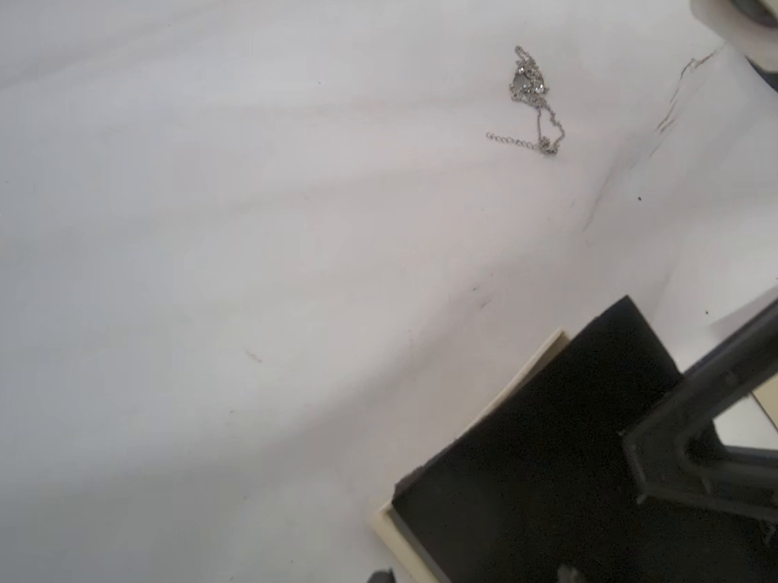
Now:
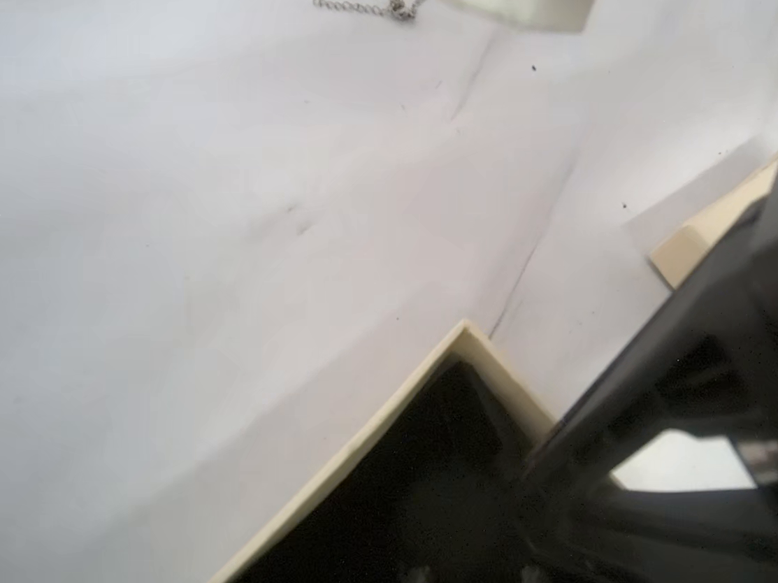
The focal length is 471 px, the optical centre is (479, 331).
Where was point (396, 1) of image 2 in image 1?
[544, 140]
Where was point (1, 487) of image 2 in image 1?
[299, 463]
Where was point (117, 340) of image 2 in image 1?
[367, 370]
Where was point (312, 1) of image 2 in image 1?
[485, 135]
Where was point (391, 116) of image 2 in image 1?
[541, 226]
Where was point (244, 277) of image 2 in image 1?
[446, 335]
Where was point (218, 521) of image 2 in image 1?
hidden
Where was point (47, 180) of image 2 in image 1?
[319, 249]
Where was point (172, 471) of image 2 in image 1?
[404, 468]
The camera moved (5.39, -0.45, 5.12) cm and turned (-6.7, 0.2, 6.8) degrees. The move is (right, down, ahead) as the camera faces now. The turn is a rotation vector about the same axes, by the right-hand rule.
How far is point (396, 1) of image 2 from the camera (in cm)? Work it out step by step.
Same point in image 1: (544, 140)
Lens distortion: small, but non-square pixels can throw off triangulation
Depth by eye ≈ 19.2 cm
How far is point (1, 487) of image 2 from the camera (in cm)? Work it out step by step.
Same point in image 1: (299, 463)
Lens distortion: small, but non-square pixels can throw off triangulation
Depth by eye ≈ 10.8 cm
